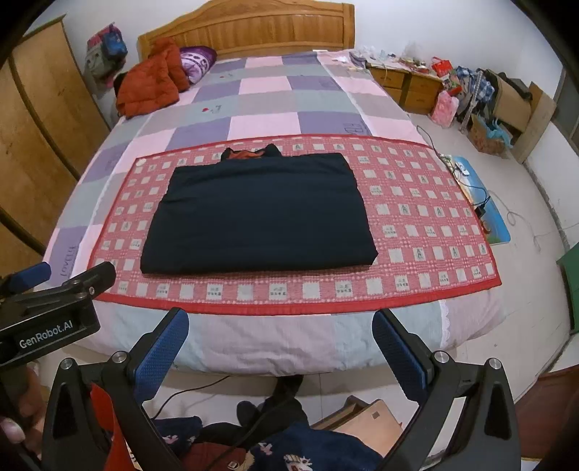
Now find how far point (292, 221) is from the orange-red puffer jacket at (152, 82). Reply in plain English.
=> A straight line from the orange-red puffer jacket at (152, 82) to point (292, 221) would be 155.2cm long.
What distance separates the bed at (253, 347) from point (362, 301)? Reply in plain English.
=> The straight-line distance between the bed at (253, 347) and point (362, 301) is 29.2cm.
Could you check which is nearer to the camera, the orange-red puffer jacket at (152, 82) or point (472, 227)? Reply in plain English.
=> Between the orange-red puffer jacket at (152, 82) and point (472, 227), the lens is nearest to point (472, 227).
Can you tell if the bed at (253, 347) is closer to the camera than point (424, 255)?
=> yes
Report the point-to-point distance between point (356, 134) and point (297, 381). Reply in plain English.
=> Taking depth into account, point (356, 134) and point (297, 381) are 113.2cm apart.
